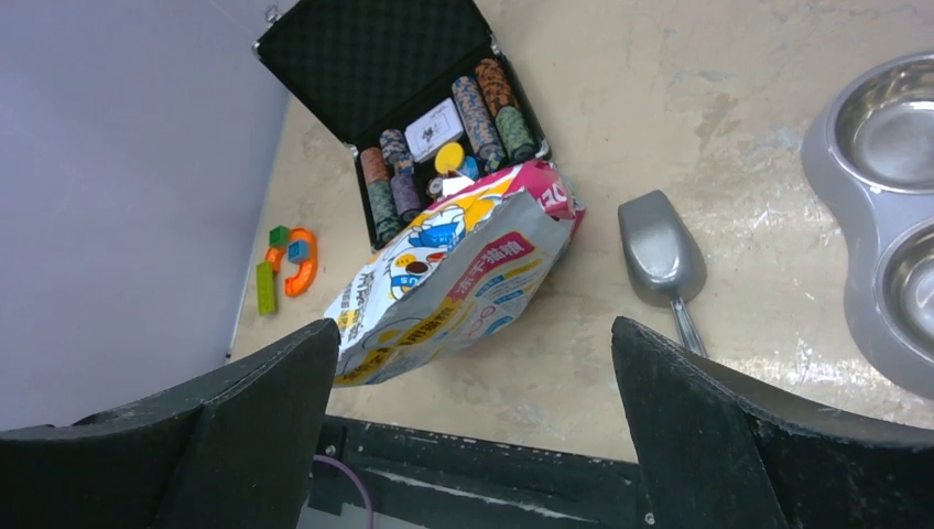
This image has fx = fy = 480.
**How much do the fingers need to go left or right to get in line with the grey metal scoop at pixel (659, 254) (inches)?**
right by 7.7 inches

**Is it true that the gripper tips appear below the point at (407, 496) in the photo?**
no

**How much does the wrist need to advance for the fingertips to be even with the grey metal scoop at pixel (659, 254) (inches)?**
10.8 inches

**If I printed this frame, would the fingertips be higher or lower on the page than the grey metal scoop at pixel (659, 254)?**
lower

